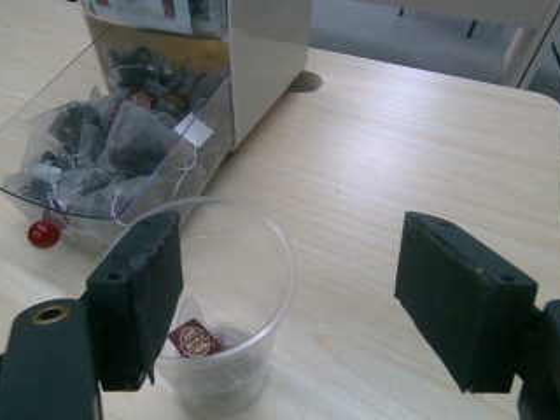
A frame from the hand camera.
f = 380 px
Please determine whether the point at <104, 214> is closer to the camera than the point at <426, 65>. Yes.
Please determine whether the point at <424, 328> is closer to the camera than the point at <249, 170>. Yes.
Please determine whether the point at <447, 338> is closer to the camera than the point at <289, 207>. Yes.
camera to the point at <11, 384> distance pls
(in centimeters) 4.7 centimetres.
